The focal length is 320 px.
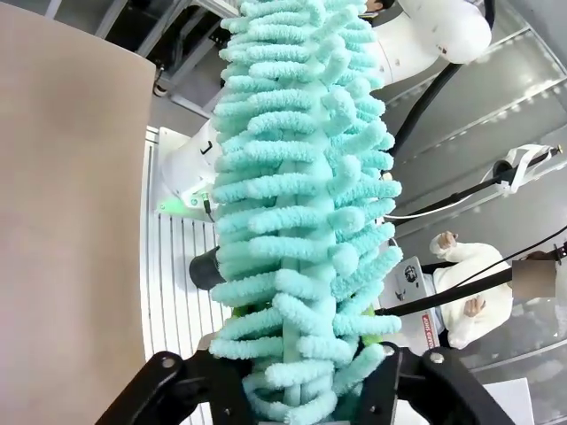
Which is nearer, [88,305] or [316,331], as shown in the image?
[316,331]

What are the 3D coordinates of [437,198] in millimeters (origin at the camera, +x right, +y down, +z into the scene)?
(1158, -239, 2331)

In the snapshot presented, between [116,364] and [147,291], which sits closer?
[116,364]

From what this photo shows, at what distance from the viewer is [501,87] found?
1.89 meters

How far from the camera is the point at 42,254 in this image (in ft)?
1.21

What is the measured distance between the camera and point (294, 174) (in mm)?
109

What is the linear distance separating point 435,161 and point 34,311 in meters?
2.59

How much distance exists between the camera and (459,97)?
2.16m

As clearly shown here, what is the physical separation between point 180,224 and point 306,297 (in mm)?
744

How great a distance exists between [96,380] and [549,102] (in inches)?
108.48

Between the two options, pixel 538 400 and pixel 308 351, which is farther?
pixel 538 400

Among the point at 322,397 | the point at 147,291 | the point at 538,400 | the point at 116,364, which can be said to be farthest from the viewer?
the point at 538,400

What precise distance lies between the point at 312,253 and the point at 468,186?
8.114 feet

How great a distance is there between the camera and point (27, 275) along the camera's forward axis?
13.39 inches

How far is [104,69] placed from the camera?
1.989 ft

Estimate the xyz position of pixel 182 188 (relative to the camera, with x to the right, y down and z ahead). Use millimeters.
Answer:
(-258, -99, 736)

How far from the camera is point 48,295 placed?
355mm

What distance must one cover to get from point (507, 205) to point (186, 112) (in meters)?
2.44

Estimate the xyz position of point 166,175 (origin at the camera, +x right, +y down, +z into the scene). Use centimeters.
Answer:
(-30.4, -13.2, 74.4)

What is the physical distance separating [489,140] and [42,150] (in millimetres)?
2557

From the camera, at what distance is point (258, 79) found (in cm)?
12.7

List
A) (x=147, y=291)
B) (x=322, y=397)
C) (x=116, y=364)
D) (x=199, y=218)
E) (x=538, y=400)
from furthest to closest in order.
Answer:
(x=538, y=400) > (x=199, y=218) > (x=147, y=291) > (x=116, y=364) > (x=322, y=397)

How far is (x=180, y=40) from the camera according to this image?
1.81 m
